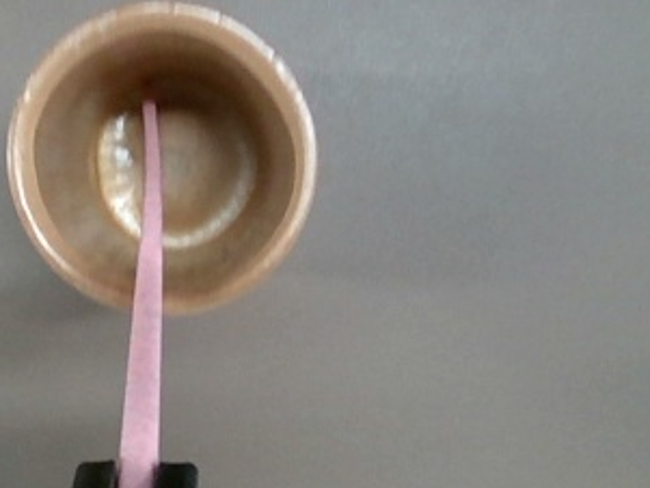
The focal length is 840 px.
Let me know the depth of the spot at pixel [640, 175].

0.359 m

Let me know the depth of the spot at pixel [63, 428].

0.336 m

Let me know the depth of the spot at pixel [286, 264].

0.343 m

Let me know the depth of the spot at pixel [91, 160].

0.304 m

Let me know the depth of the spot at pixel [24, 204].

0.213 m

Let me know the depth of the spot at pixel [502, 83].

0.348 m

